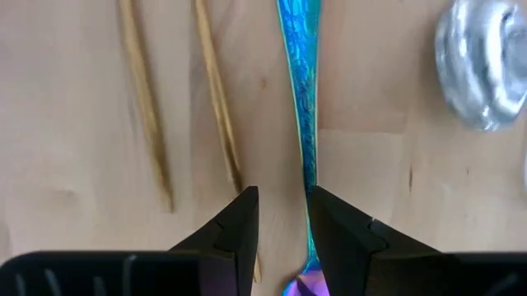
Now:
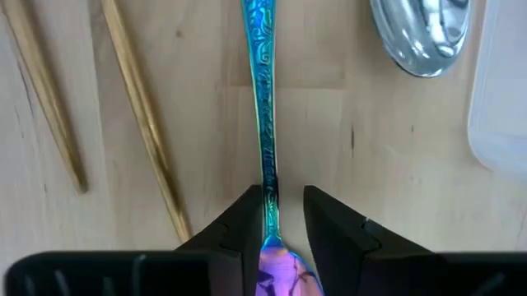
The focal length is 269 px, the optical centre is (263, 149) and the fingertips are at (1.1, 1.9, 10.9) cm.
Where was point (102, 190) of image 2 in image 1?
[185, 209]
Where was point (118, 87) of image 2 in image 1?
[209, 122]
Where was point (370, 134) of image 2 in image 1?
[428, 174]
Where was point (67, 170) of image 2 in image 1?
[157, 187]
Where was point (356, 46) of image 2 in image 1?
[420, 97]
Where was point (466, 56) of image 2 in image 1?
[524, 114]
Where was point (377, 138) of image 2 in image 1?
[434, 178]
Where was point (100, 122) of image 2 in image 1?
[190, 151]
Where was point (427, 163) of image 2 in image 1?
[481, 202]
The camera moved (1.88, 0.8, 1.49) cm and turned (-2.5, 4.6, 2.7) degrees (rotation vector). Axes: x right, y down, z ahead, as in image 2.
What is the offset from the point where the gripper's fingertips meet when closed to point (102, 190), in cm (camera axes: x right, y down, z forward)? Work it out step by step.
In image 1: (185, 209)
Lens distortion: small
Corrected for the turn = (185, 209) rotated by (2.5, -4.6, -2.7) degrees = (165, 202)
Disparity in x = 165 - 102 = 63 px
Pixels from centre = 165 - 263 = -98 px
Depth = (focal length * move right - pixels from centre * move ahead) / disparity = (269 * 1.88 - (-98) * 1.49) / 63 = (505.72 - (-146.02)) / 63 = 651.74 / 63 = 10.3 cm
Right of the camera = (x - centre x) * depth / focal length = (102 - 263) * 10.3 / 269 = -6.2 cm
Down from the camera = (y - centre y) * depth / focal length = (190 - 149) * 10.3 / 269 = 1.6 cm
Offset = (right, down, depth) - fingertips = (-6.2, 1.6, 10.3) - (1.1, 1.9, 10.9) = (-7.3, -0.3, -0.6) cm
Between the fingers? no
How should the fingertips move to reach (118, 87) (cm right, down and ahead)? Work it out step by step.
In image 1: (209, 122)
Lens distortion: small
Corrected for the turn = (209, 122) rotated by (2.5, -4.6, -2.7) degrees = (184, 113)
Disparity in x = 184 - 118 = 66 px
Pixels from centre = 184 - 263 = -79 px
Depth = (focal length * move right - pixels from centre * move ahead) / disparity = (269 * 1.88 - (-79) * 1.49) / 66 = (505.72 - (-117.71)) / 66 = 623.43 / 66 = 9.4 cm
Right of the camera = (x - centre x) * depth / focal length = (118 - 263) * 9.4 / 269 = -5.1 cm
Down from the camera = (y - centre y) * depth / focal length = (87 - 149) * 9.4 / 269 = -2.2 cm
Offset = (right, down, depth) - fingertips = (-5.1, -2.2, 9.4) - (1.1, 1.9, 10.9) = (-6.2, -4.1, -1.5) cm
Between the fingers? no
